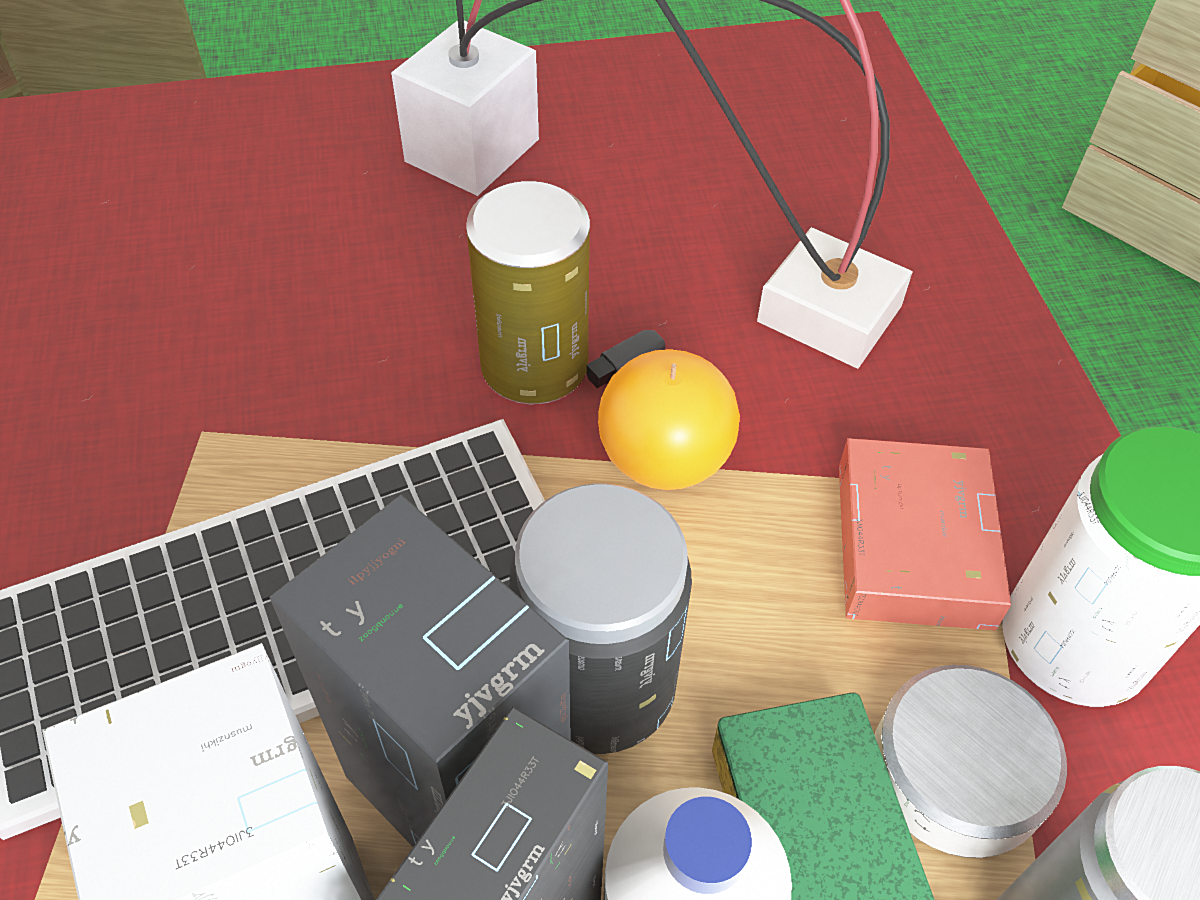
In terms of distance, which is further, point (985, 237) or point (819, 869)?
point (985, 237)

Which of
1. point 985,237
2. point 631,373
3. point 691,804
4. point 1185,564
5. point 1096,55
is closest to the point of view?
point 691,804

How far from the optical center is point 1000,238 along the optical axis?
799 mm

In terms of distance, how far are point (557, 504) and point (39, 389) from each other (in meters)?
0.38

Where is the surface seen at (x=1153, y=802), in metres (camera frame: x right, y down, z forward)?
(0.192, 0.122, 0.407)

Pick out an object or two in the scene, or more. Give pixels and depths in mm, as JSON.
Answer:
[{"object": "plug", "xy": [622, 355], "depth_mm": 710}, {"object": "can", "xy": [971, 760], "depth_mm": 539}]

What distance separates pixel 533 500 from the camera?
0.65 meters

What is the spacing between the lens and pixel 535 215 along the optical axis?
2.058ft

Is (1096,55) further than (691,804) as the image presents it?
Yes

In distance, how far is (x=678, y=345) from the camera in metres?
0.74

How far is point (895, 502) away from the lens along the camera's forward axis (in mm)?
632

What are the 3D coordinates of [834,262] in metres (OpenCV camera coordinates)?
(0.145, -0.116, 0.726)

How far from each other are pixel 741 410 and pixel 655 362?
9.4cm

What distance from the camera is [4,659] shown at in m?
0.58

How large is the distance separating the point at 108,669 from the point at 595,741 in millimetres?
244

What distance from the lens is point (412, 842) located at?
0.54 metres

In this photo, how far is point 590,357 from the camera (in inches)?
28.72

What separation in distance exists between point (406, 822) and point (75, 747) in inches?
7.11
